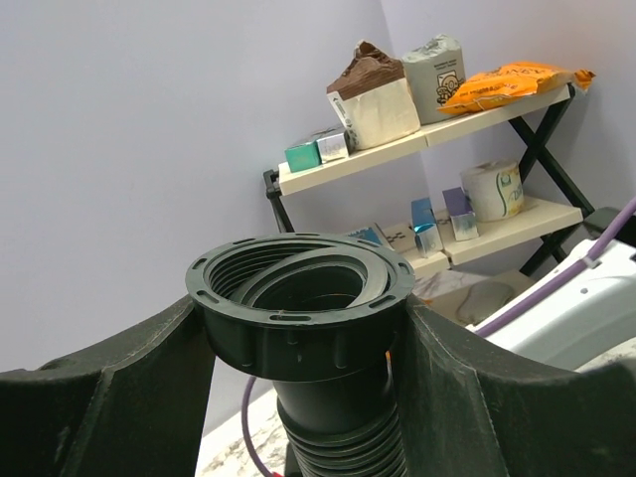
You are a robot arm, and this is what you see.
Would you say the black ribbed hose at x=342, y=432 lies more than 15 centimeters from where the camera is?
No.

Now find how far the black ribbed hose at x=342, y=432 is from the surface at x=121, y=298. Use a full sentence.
From the surface at x=121, y=298 to the black ribbed hose at x=342, y=432 it is 66.9 centimeters.

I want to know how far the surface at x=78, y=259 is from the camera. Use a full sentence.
The estimated depth of the surface at x=78, y=259 from the camera is 64.3 centimeters.

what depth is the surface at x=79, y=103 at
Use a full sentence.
The photo places the surface at x=79, y=103 at a depth of 62.6 centimeters.

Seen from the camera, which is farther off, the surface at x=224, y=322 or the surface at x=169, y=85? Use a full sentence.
From the camera's viewpoint, the farther of the surface at x=224, y=322 and the surface at x=169, y=85 is the surface at x=169, y=85.

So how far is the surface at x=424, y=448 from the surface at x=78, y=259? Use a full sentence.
Measured in 3D, the distance from the surface at x=424, y=448 to the surface at x=78, y=259 is 69.7 centimeters.

